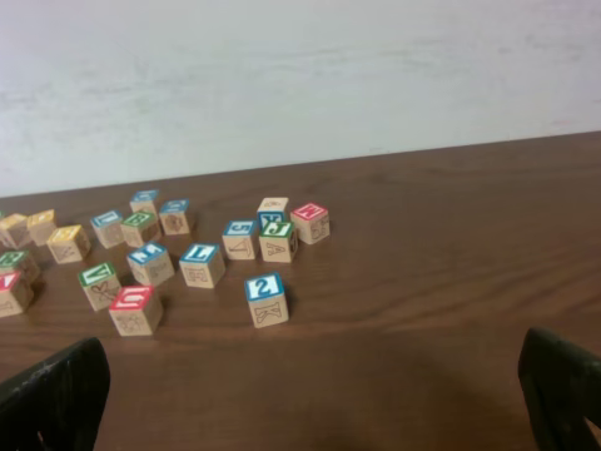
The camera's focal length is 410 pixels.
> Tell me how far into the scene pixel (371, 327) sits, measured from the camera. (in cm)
32.3 centimetres
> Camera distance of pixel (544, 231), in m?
0.402 metres
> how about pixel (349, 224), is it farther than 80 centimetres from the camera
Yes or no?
No
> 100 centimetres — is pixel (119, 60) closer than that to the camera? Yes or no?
Yes
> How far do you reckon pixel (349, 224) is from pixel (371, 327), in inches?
6.2 inches
